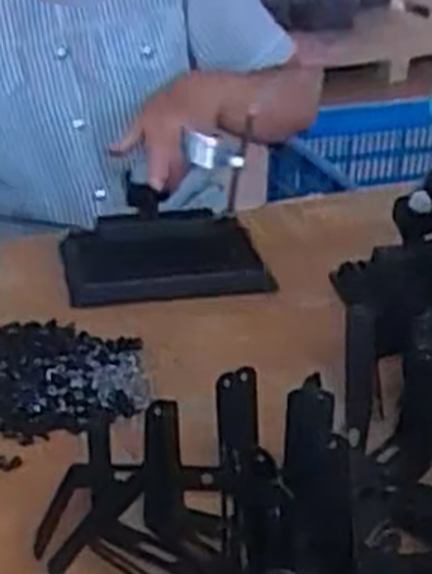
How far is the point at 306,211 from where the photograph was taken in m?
1.031

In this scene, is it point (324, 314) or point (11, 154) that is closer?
point (324, 314)

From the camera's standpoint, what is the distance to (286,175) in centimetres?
140.9

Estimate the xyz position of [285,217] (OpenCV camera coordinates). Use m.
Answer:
(0.070, -0.070, 1.031)

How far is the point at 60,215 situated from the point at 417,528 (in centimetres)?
66.2

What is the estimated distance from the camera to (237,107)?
96.9 cm

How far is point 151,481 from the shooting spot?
0.607 metres

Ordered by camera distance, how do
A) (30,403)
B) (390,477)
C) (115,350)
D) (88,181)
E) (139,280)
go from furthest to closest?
(88,181) → (139,280) → (115,350) → (30,403) → (390,477)

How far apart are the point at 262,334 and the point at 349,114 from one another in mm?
787

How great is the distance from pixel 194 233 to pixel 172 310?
10.2 centimetres

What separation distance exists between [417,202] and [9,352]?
397 millimetres

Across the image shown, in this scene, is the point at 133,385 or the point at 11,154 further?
the point at 11,154

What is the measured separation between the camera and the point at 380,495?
0.628 m

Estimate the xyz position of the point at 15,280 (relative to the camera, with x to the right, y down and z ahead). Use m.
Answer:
(-0.180, -0.006, 0.891)

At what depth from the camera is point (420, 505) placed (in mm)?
617

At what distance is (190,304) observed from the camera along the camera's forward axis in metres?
0.861

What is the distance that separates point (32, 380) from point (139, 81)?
523 mm

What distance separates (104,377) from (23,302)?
0.148m

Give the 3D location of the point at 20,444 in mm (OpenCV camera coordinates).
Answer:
(-135, 108, 673)

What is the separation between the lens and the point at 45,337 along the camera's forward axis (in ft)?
2.613

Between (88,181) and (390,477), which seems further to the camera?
(88,181)

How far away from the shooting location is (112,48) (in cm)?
109.6

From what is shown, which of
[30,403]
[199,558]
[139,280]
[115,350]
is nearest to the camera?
[199,558]
